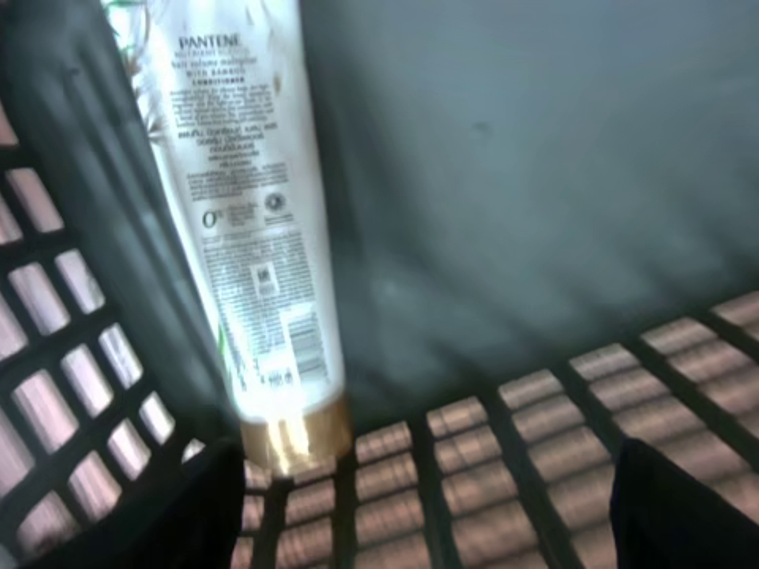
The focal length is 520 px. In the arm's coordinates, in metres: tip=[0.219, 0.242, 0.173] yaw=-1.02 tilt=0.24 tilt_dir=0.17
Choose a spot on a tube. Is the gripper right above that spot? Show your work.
Tube: at (212, 54)
Spot straight below the gripper: (388, 283)
Offset right in the picture ≈ -0.066 m
Offset up in the picture ≈ 0.095 m
Picture right, in the arm's axes = (cos(yaw), sin(yaw)) = (cos(-1.02), sin(-1.02)) = (0.523, -0.852)
Picture up, in the arm's axes = (-sin(yaw), cos(yaw)) = (0.852, 0.523)
Move = offset right × picture right + offset up × picture up = -0.066 × (0.523, -0.852) + 0.095 × (0.852, 0.523) = (0.046, 0.106) m
New position = tip + move = (0.219, 0.242) + (0.046, 0.106) = (0.265, 0.348) m
Distance to move = √(0.046² + 0.106²) = 0.116 m
Lined up (within 0.02 m)? 0.116 ≥ 0.02, so no
